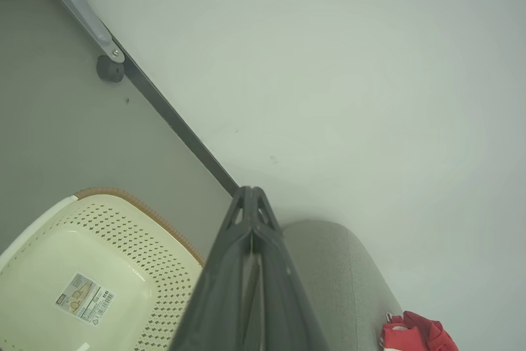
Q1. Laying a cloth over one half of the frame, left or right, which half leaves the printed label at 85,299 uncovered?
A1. right

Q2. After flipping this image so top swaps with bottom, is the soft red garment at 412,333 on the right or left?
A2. right

